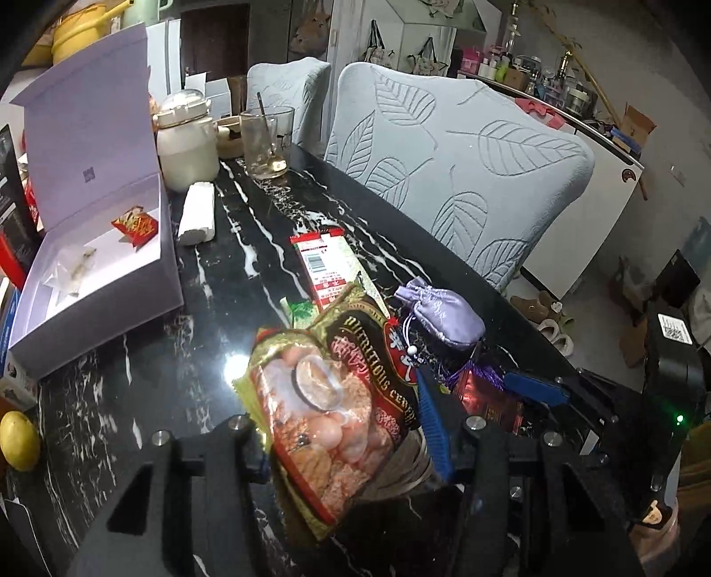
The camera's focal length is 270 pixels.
Prompt: Range to the surface at x=214, y=160 in cm?
Response: 35.1

Prompt: What depth would a depth sensor at the camera report for the surface at x=257, y=465 in cm?
Response: 6.4

Prompt: How far does the camera sit from the surface at x=248, y=286 in cm?
Response: 24.4

Prompt: What's the range from the camera to the surface at x=575, y=215 in cm?
Response: 102.1

Prompt: Checking: how far is the surface at x=575, y=215 from the surface at x=257, y=465 in cm?
Response: 159.8

Prompt: Order the surface at x=426, y=456 and the surface at x=289, y=136 by distance to the camera: which is closest?
Response: surface at x=426, y=456

Prompt: distance from camera to the surface at x=301, y=364 in cm?
Response: 8.0

